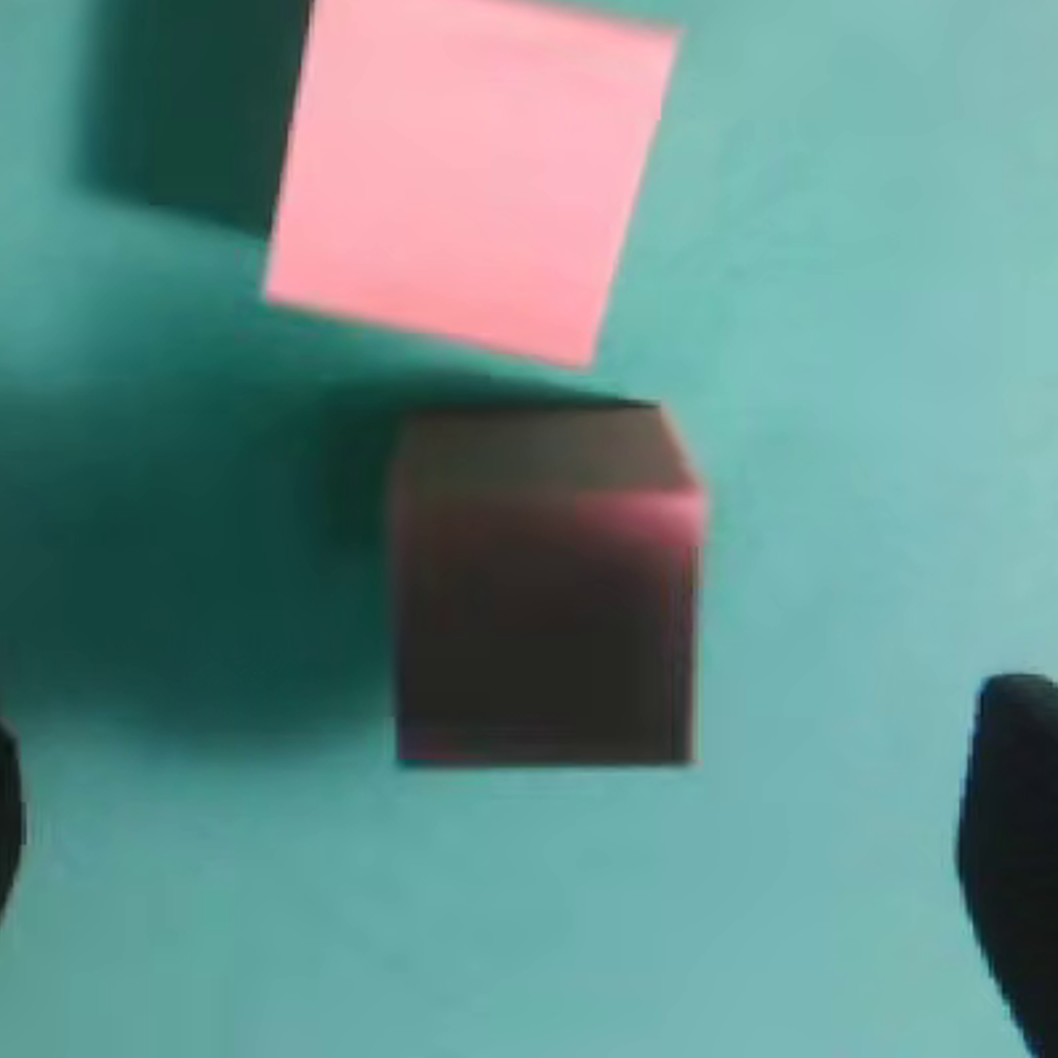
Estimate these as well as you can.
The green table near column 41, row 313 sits 0.144 meters from the camera.
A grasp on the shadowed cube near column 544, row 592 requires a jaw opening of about 0.029 meters.
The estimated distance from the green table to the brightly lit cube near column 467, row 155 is 0.060 meters.
